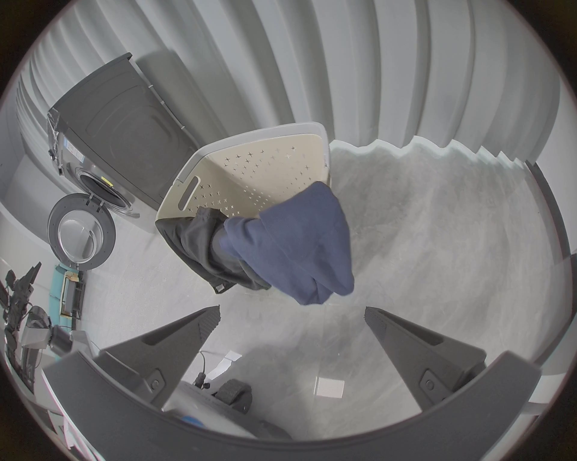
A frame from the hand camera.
(1) am i right that point [252, 257] is further from camera than point [333, 337]
Answer yes or no.
Solution: No
(2) What distance is the navy garment at pixel [301, 246] from the camera at in millimetres?
Solution: Its depth is about 167 mm.
(3) depth from camera for point [246, 191]
Give it in millimetres.
Solution: About 535 mm.
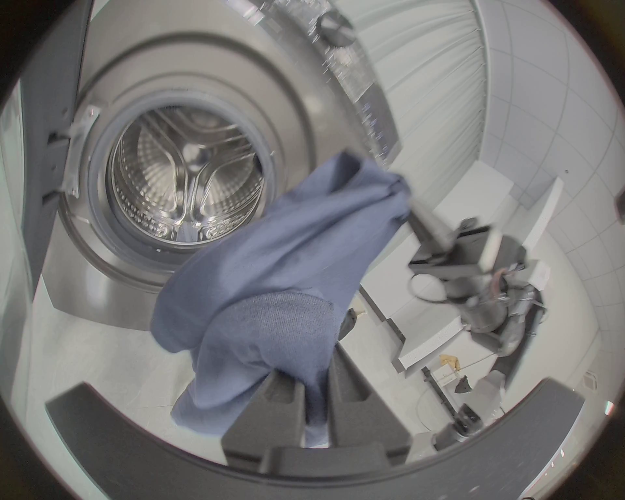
(4) am i right that point [430, 368] is further from camera than point [412, 381]
Answer yes or no.
Solution: Yes
(5) What distance is point [362, 348] from the camera at in millimetres?
Solution: Its depth is about 1285 mm.
(6) depth from camera for point [404, 321]
Give it in millimetres.
Solution: About 2154 mm.
